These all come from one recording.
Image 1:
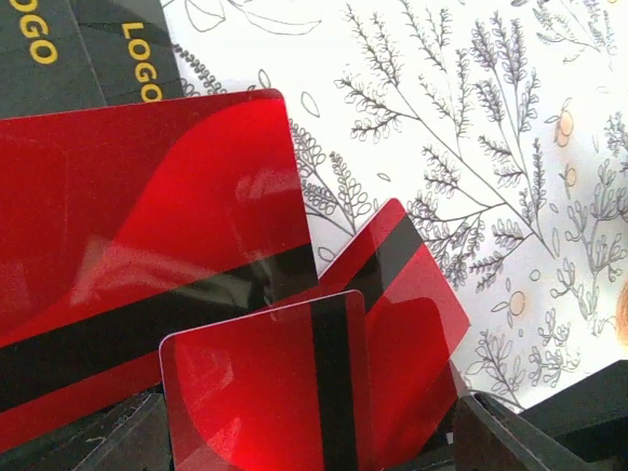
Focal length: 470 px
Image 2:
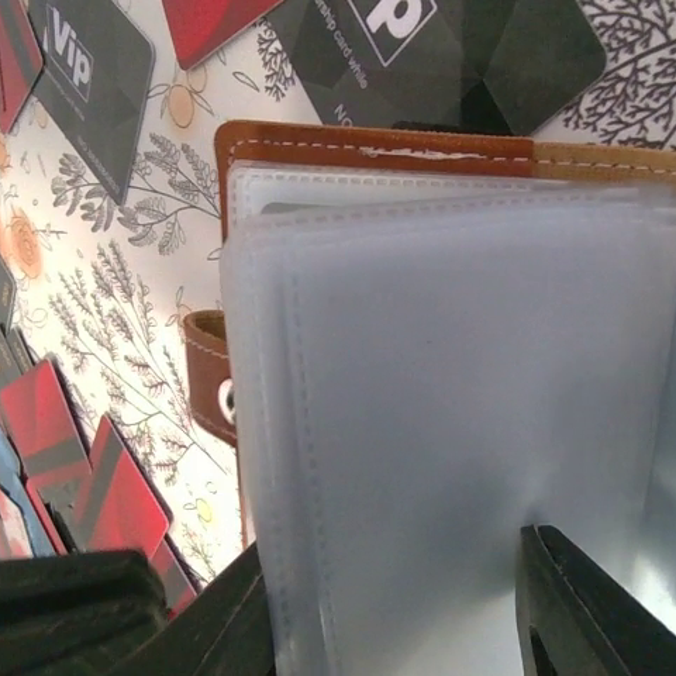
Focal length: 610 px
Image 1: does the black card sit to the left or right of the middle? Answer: left
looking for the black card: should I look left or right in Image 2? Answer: right
